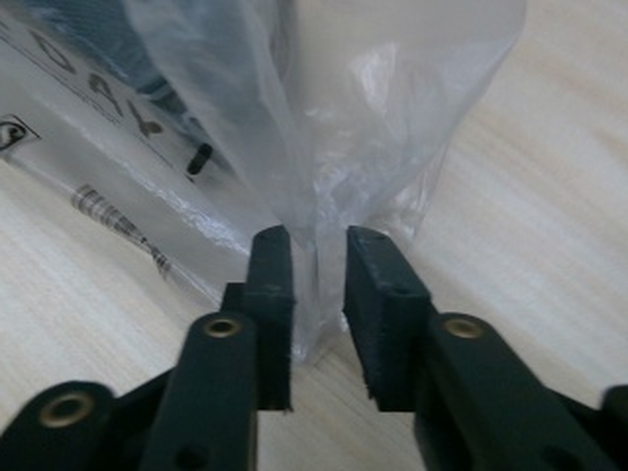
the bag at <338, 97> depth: 14.5cm.
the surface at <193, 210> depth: 12.2cm.
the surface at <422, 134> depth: 13.8cm.
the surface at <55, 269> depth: 13.2cm.
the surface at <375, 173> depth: 13.0cm.
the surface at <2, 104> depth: 13.7cm.
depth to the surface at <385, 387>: 7.7cm.
